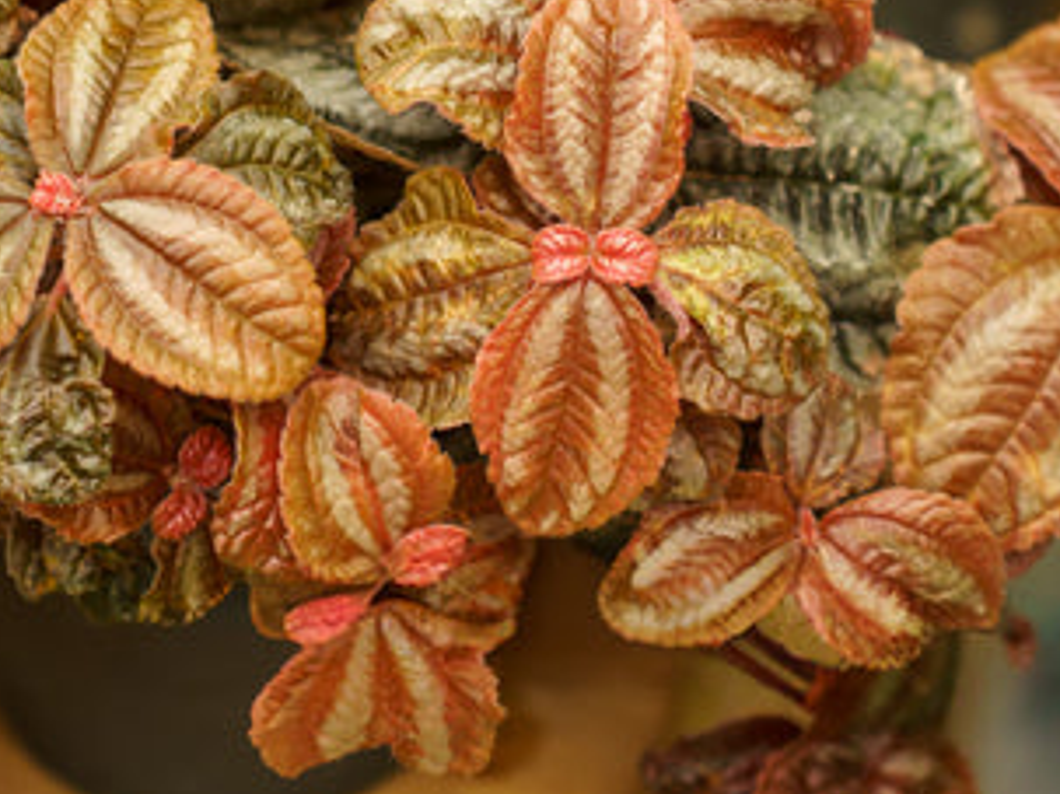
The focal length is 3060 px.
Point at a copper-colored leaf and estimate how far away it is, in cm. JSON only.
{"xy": [1019, 372], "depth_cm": 44.3}
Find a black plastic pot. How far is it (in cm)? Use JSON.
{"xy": [152, 711], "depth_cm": 50.3}
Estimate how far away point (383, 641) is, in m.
0.45
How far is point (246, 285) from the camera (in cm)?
42.6
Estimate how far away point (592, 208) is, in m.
0.44
